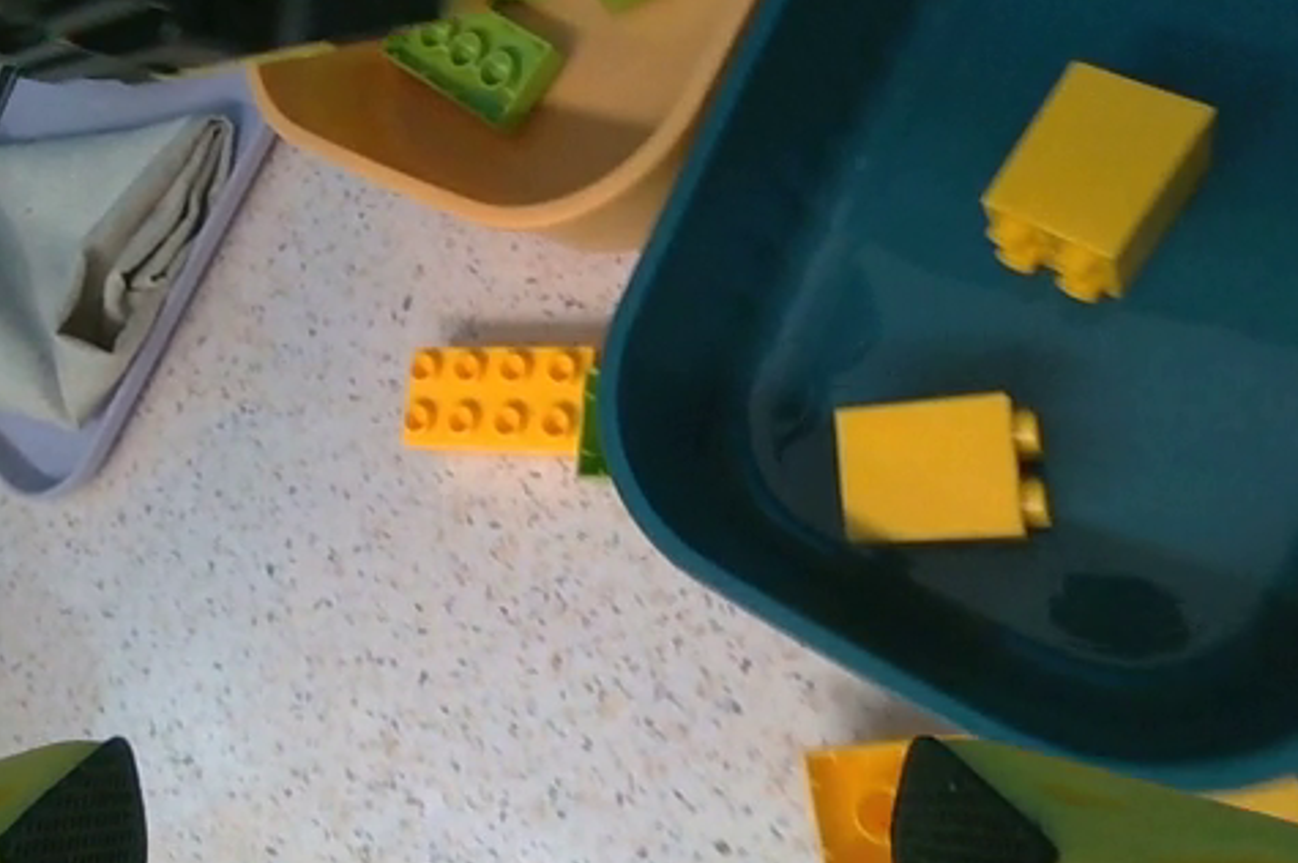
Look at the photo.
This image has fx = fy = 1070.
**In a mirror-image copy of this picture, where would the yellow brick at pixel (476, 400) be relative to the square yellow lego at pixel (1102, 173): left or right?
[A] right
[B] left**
[A]

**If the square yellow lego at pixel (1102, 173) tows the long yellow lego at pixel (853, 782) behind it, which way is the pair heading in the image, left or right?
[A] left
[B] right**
[B]

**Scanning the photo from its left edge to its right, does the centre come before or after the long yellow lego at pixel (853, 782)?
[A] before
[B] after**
[A]

